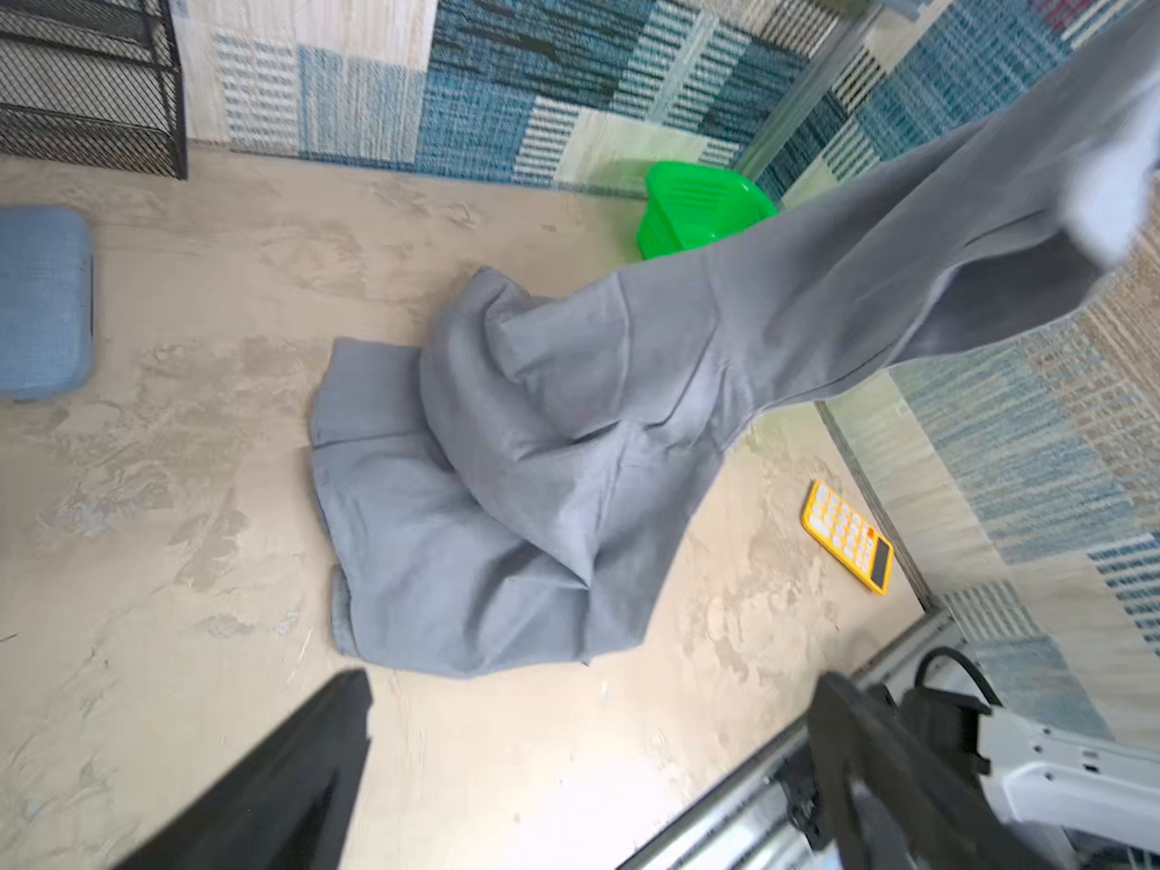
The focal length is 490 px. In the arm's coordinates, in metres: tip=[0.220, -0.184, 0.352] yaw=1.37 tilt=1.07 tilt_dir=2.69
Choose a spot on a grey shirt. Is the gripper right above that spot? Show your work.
Grey shirt: at (523, 466)
Spot straight below the gripper: (387, 734)
Error right in the image ≈ 0.057 m
Error up in the image ≈ 0.170 m
Image right, in the arm's axes = (cos(yaw), sin(yaw)) = (cos(1.37), sin(1.37)) = (0.199, 0.980)
Image up, in the arm's axes = (-sin(yaw), cos(yaw)) = (-0.980, 0.199)
Move = error right × image right + error up × image up = 0.057 × (0.199, 0.980) + 0.170 × (-0.980, 0.199) = (-0.155, 0.090) m
New position = tip + move = (0.220, -0.184) + (-0.155, 0.090) = (0.065, -0.094) m
Distance to move = √((-0.155)² + 0.090²) = 0.179 m
Lined up (within 0.02 m)? 0.179 ≥ 0.02, so no
